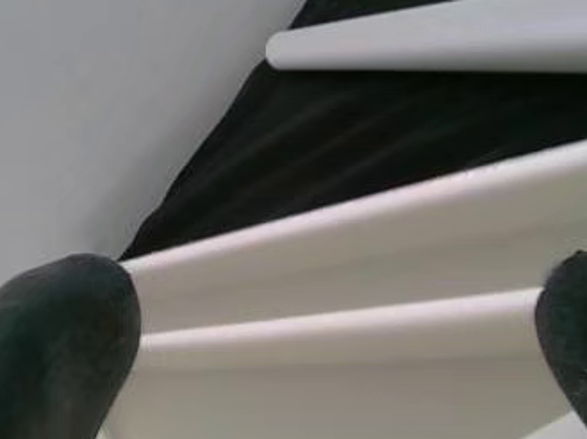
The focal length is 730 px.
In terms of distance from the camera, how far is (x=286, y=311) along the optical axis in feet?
1.091

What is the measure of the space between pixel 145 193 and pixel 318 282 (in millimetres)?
277

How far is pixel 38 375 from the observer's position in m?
0.069

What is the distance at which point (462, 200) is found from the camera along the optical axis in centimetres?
26.7

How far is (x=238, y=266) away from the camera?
0.357 m

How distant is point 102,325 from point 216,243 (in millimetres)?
284

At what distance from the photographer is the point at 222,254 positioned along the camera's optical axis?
14.38 inches

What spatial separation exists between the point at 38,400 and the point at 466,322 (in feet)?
0.601

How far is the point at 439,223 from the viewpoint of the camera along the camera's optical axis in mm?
276

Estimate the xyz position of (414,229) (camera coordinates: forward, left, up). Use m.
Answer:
(0.284, -0.048, -0.004)

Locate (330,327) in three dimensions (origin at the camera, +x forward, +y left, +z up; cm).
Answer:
(28.0, -1.5, -4.2)

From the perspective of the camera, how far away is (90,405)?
8.2cm

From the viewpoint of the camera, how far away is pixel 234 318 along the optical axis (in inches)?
14.01

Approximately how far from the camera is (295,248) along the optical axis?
0.330 meters

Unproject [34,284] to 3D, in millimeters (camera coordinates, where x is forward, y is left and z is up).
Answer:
(81, 29, -7)
